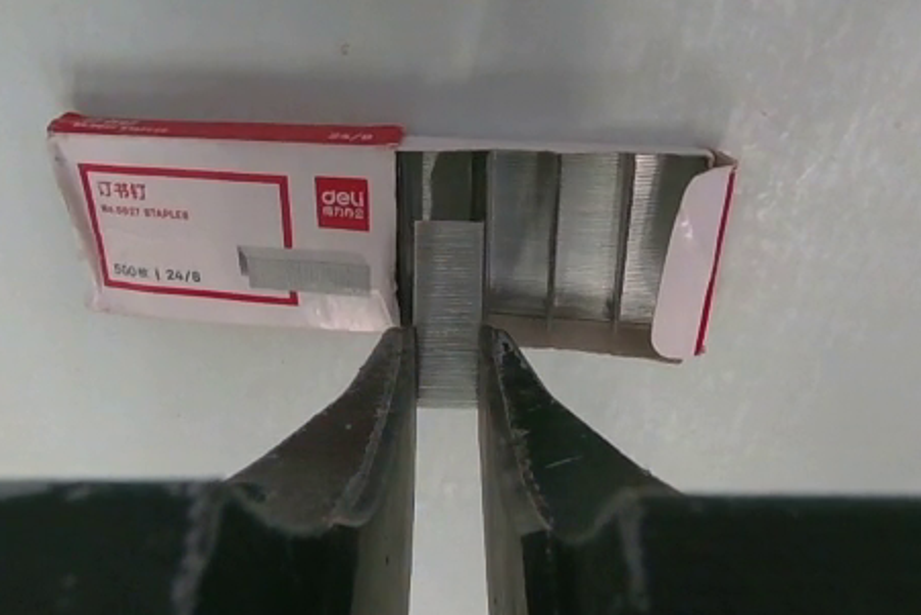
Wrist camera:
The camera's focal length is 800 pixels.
Q1. I'd like to know the width of the grey staple strip at x=450, y=248.
1. 25 mm
2. 98 mm
3. 50 mm
4. 13 mm
A1. 4.

Q2. From the camera, how far is the grey staple strip at x=450, y=248?
1. 679 mm
2. 315 mm
3. 146 mm
4. 68 mm
A2. 3.

